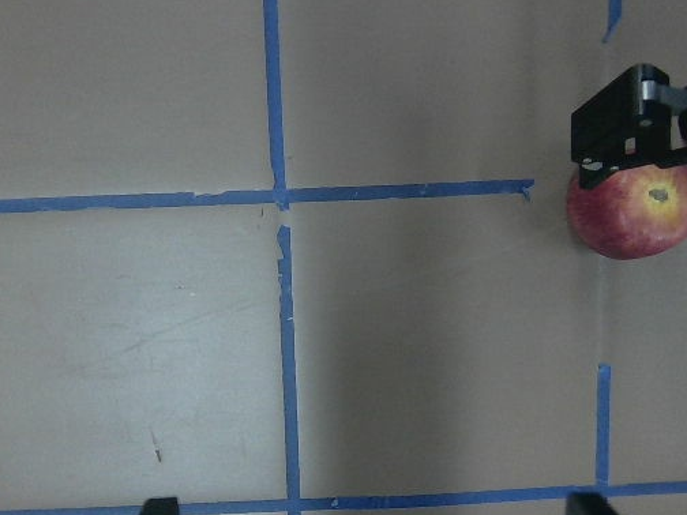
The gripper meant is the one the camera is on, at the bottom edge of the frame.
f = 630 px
| the apple left or right of hand | right |
| remaining gripper advance to the apple (cm) | 24.9 |
